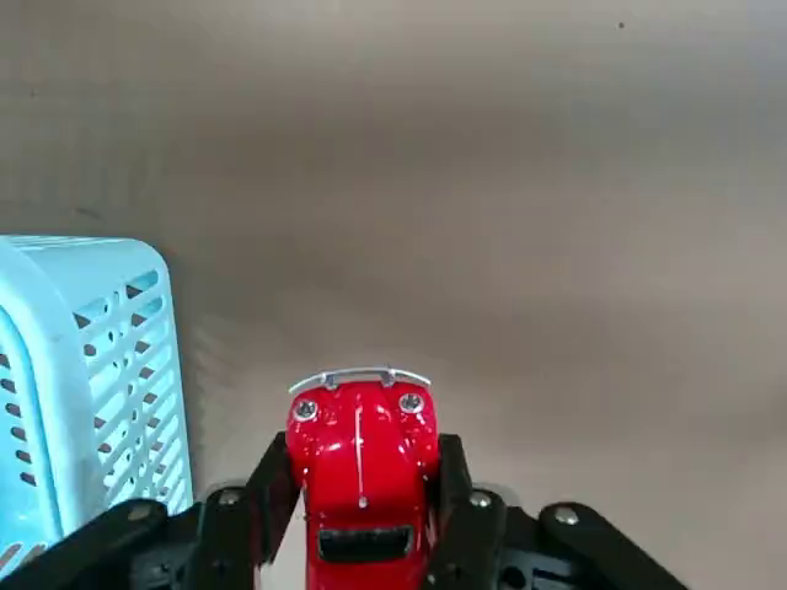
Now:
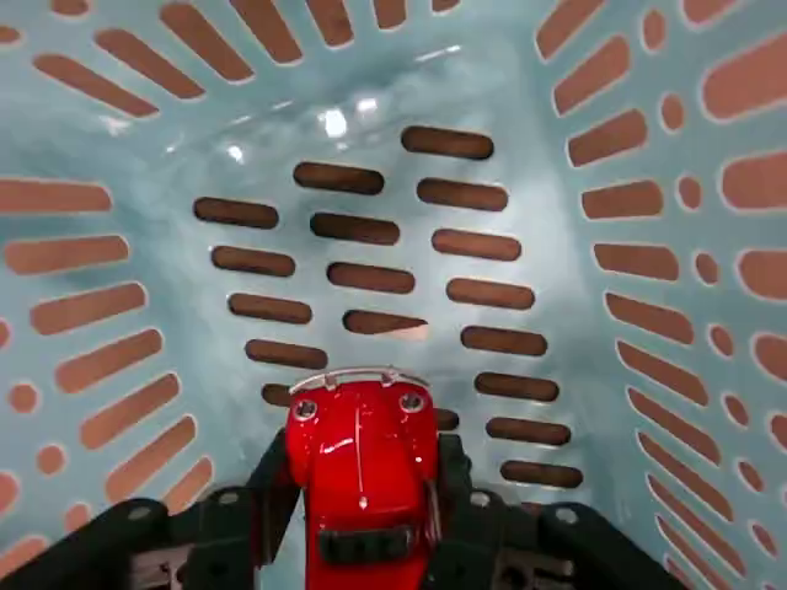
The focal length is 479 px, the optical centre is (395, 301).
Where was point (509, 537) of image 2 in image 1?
on the gripper
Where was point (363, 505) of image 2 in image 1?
moved
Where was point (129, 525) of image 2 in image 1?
on the gripper
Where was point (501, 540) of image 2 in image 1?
on the gripper
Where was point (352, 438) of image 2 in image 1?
moved
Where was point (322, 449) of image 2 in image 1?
moved
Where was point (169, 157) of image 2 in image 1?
out of view
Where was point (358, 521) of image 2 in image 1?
moved
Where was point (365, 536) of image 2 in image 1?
moved
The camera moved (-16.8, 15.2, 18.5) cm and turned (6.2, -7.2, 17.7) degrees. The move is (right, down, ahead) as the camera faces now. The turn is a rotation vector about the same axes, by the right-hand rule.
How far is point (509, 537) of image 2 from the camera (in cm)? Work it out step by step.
In image 1: it moves with the camera, so can't triangulate
Depth ≈ 9.9 cm
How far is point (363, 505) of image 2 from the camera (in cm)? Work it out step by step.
In image 1: it moved, so can't triangulate
Depth ≈ 12.7 cm
